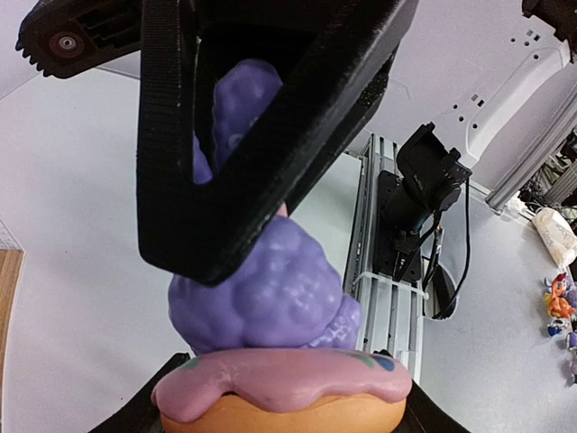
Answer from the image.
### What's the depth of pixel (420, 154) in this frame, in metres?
0.332 metres

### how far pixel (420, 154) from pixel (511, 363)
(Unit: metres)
0.337 metres

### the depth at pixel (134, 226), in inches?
13.2 inches

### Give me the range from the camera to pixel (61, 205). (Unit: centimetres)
32.2 centimetres

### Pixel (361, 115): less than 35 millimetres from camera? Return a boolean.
false

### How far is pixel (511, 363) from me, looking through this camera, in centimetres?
32.1 centimetres

